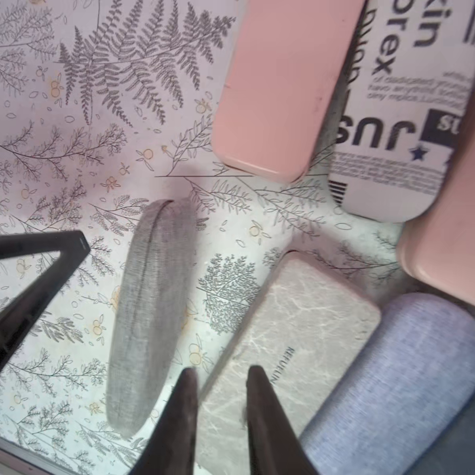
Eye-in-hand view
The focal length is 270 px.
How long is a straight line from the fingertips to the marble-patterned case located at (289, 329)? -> My estimate: 93 millimeters.
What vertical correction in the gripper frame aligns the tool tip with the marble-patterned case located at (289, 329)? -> You'd move 43 millimeters down.
